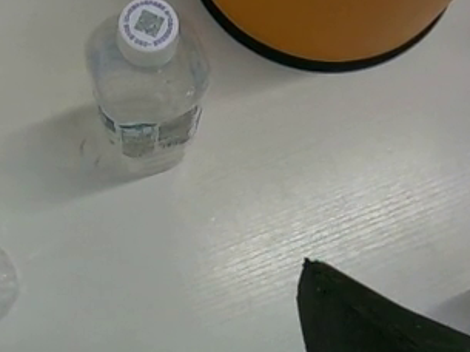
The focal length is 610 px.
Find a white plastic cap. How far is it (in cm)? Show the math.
Location: (150, 20)
Edge pixels: (119, 29), (178, 35)
Span in pixels = √((178 − 119)² + (35 − 29)²) = 59 px
Actual span ≈ 2.8 cm
Distance from the camera = focal length × actual span / span in pixels = 610 × 2.8 / 59 = 28.9 cm
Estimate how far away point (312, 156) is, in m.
0.478
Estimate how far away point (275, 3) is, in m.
0.425
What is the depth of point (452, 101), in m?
0.488
